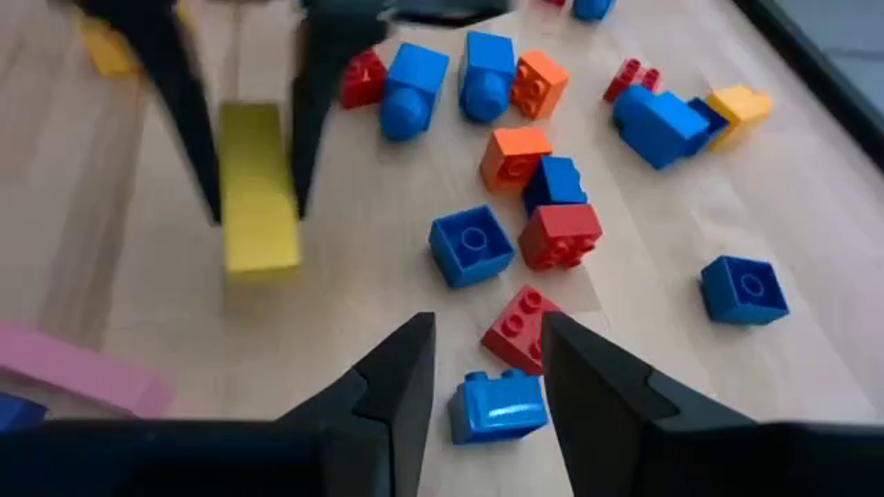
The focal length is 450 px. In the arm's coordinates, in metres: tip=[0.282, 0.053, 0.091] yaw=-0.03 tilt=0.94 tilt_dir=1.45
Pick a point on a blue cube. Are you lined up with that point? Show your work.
Blue cube: pixel (743, 297)
Spot straight below the gripper: (438, 421)
Gap right in the image: about 0.166 m
Gap up in the image: about 0.068 m
Image right, in the arm's axes = (cos(yaw), sin(yaw)) = (cos(-0.03), sin(-0.03)) = (1.000, -0.030)
Image up, in the arm's axes = (-sin(yaw), cos(yaw)) = (0.030, 1.000)
Move = gap right * image right + gap up * image up = 0.166 * (1.000, -0.030) + 0.068 * (0.030, 1.000) = (0.168, 0.063) m
New position = tip + move = (0.282, 0.053) + (0.168, 0.063) = (0.450, 0.116) m
Length of the move = sqrt(0.168^2 + 0.063^2) = 0.179 m
Lined up (within 0.02 m)? 0.179 >= 0.02, so no
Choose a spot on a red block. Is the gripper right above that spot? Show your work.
Red block: pixel (511, 338)
Spot straight below the gripper: (438, 421)
Gap right in the image: about 0.031 m
Gap up in the image: about 0.034 m
Image right, in the arm's axes = (cos(yaw), sin(yaw)) = (cos(-0.03), sin(-0.03)) = (1.000, -0.030)
Image up, in the arm's axes = (-sin(yaw), cos(yaw)) = (0.030, 1.000)
Move = gap right * image right + gap up * image up = 0.031 * (1.000, -0.030) + 0.034 * (0.030, 1.000) = (0.032, 0.033) m
New position = tip + move = (0.282, 0.053) + (0.032, 0.033) = (0.314, 0.086) m
Length of the move = sqrt(0.032^2 + 0.033^2) = 0.046 m
Lined up (within 0.02 m)? 0.046 >= 0.02, so no
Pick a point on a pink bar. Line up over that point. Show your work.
Pink bar: pixel (120, 385)
Spot straight below the gripper: (438, 421)
Gap right in the image: about -0.118 m
Gap up in the image: about 0.001 m
Image right, in the arm's axes = (cos(yaw), sin(yaw)) = (cos(-0.03), sin(-0.03)) = (1.000, -0.030)
Image up, in the arm's axes = (-sin(yaw), cos(yaw)) = (0.030, 1.000)
Move = gap right * image right + gap up * image up = -0.118 * (1.000, -0.030) + 0.001 * (0.030, 1.000) = (-0.118, 0.005) m
New position = tip + move = (0.282, 0.053) + (-0.118, 0.005) = (0.164, 0.058) m
Length of the move = sqrt((-0.118)^2 + 0.005^2) = 0.118 m
Lined up before moving (within 0.02 m)? 0.118 >= 0.02, so no
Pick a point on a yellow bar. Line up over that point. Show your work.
Yellow bar: pixel (258, 211)
Spot straight below the gripper: (438, 421)
Gap right in the image: about -0.073 m
Gap up in the image: about 0.053 m
Image right, in the arm's axes = (cos(yaw), sin(yaw)) = (cos(-0.03), sin(-0.03)) = (1.000, -0.030)
Image up, in the arm's axes = (-sin(yaw), cos(yaw)) = (0.030, 1.000)
Move = gap right * image right + gap up * image up = -0.073 * (1.000, -0.030) + 0.053 * (0.030, 1.000) = (-0.071, 0.055) m
New position = tip + move = (0.282, 0.053) + (-0.071, 0.055) = (0.211, 0.108) m
Length of the move = sqrt((-0.071)^2 + 0.055^2) = 0.090 m
Lined up before moving (within 0.02 m)? 0.090 >= 0.02, so no
